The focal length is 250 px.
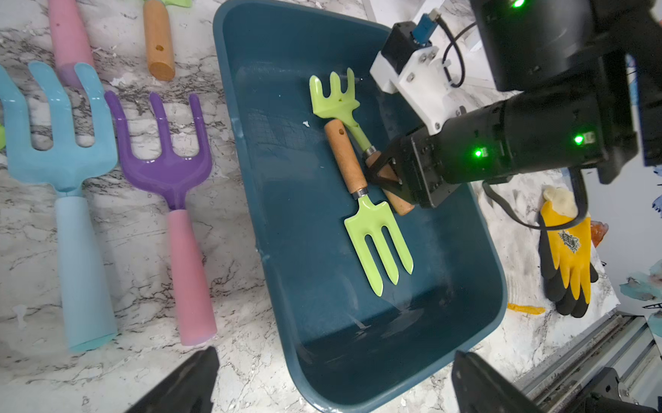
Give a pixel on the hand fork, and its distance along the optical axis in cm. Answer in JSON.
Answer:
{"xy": [369, 218], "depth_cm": 30.1}

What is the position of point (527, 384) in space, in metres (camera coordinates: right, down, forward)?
(0.268, 0.228, 0.332)

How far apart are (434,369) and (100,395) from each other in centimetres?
24.7

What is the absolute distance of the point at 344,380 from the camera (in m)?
0.204

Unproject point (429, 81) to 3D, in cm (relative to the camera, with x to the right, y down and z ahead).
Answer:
(8.7, -10.2, 22.6)

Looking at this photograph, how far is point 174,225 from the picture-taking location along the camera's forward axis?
212mm

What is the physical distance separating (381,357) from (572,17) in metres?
0.252

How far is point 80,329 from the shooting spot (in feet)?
0.539

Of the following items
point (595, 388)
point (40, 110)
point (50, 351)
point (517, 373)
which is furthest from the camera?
point (595, 388)

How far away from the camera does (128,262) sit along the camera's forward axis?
0.673ft

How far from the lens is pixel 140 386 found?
0.182 metres

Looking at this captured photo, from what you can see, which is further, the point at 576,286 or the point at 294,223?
the point at 576,286

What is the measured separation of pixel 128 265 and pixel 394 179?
0.799 ft

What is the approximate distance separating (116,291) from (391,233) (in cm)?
26.9

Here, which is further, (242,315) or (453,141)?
(242,315)

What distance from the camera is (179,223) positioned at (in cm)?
21.3

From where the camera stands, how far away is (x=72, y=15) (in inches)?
9.13

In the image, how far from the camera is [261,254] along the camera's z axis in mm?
176

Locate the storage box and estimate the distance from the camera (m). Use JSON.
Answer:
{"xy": [289, 230], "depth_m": 0.263}
